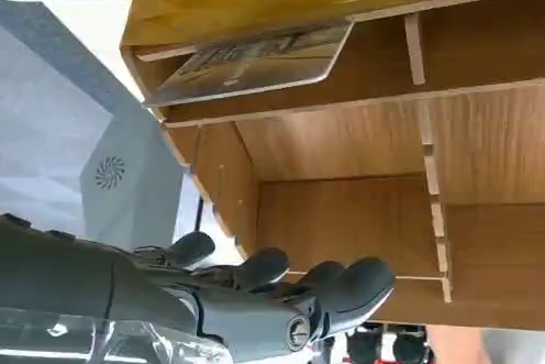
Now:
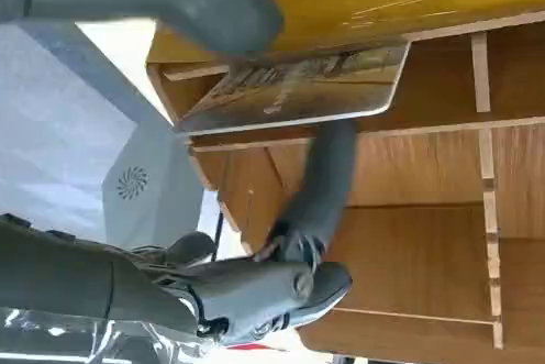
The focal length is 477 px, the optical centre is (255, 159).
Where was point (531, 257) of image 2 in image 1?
[477, 221]
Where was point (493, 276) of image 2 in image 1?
[439, 234]
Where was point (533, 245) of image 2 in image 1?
[479, 210]
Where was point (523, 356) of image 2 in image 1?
[472, 309]
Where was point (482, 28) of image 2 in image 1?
[413, 9]
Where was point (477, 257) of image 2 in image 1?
[427, 221]
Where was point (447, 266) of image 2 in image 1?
[401, 230]
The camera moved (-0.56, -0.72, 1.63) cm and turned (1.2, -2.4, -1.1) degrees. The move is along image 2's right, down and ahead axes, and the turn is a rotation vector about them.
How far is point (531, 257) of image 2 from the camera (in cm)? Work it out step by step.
In image 1: (477, 221)
Lens distortion: small
With the camera's turn undone = (477, 221) rotated by (-1.2, 2.4, 1.1) degrees = (501, 237)
Disparity in x = 501 - 531 = -30 px
Pixels from centre = 501 - 255 = 246 px
Depth = (focal length · move right - pixels from centre · move ahead) / disparity = (477 · (-0.56) - 246 · 1.63) / (-30) = (-267.12 - 400.98) / (-30) = -668.1 / (-30) = 22.3 cm
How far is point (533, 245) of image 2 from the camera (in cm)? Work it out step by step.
In image 1: (479, 210)
Lens distortion: small
With the camera's turn undone = (479, 210) rotated by (-1.2, 2.4, 1.1) degrees = (503, 226)
Disparity in x = 503 - 533 = -30 px
Pixels from centre = 503 - 255 = 248 px
Depth = (focal length · move right - pixels from centre · move ahead) / disparity = (477 · (-0.56) - 248 · 1.63) / (-30) = (-267.12 - 404.24) / (-30) = -671.36 / (-30) = 22.4 cm
